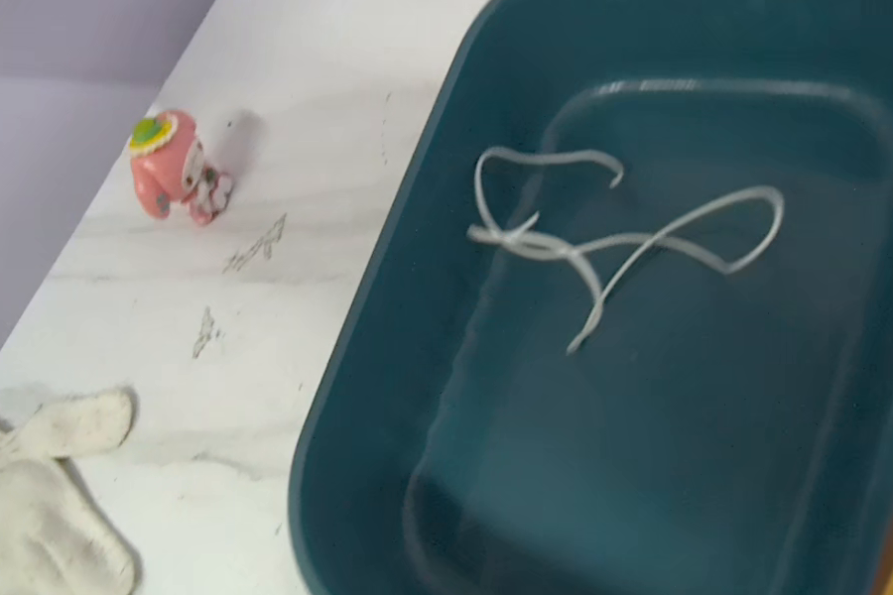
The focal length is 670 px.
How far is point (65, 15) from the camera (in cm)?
45.6
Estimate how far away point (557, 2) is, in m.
0.255
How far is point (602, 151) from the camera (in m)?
0.279
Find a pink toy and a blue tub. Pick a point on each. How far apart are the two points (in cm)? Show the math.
Pink toy: at (174, 178), depth ≈ 36.4 cm
Blue tub: at (597, 526), depth ≈ 23.6 cm
Gap in the image plane ≈ 24.4 cm
Depth gap = 36.4 - 23.6 = 12.8 cm
Total distance = √(gap in the image plane² + depth gap²) = √(24.4² + 12.8²) = 27.6 cm
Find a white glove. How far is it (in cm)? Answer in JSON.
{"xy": [49, 563], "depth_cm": 35.4}
